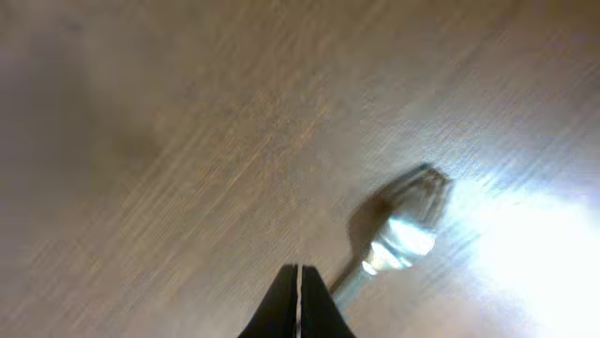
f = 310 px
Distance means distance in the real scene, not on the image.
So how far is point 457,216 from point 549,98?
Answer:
My estimate is 89 mm.
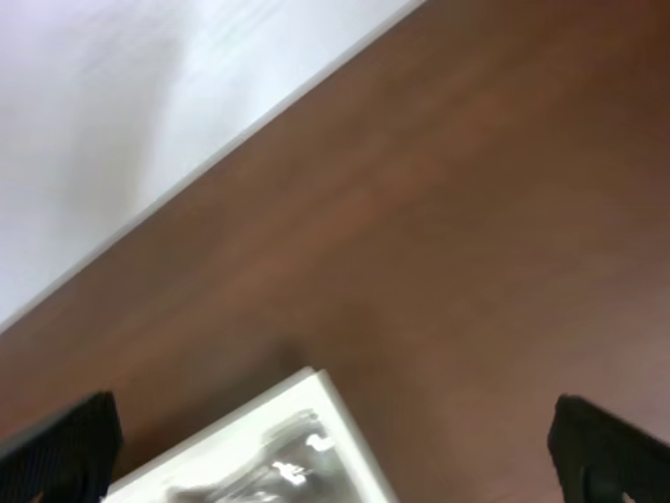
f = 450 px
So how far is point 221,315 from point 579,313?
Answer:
My estimate is 323 mm.
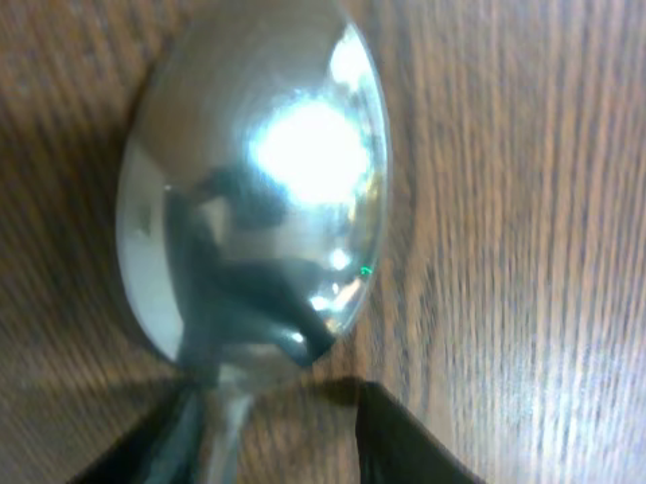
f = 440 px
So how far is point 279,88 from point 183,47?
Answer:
My estimate is 15 mm.
